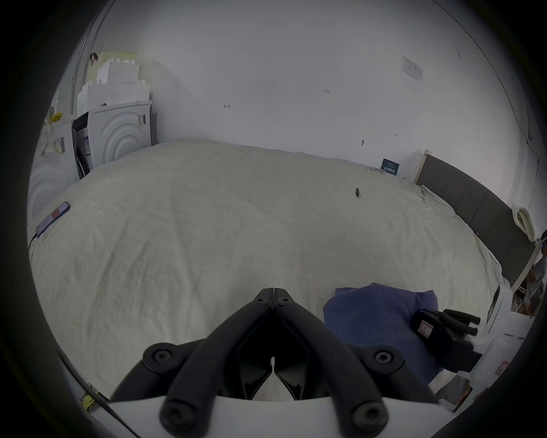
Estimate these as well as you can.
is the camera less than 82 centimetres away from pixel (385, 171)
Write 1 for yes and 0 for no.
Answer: 0
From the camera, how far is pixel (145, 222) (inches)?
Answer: 9.8 inches
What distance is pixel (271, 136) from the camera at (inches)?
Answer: 39.7 inches
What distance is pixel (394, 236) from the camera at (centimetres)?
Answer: 33.9 centimetres
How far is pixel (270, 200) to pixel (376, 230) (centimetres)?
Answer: 27.1 centimetres
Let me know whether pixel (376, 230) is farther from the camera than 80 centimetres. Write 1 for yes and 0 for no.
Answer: 0
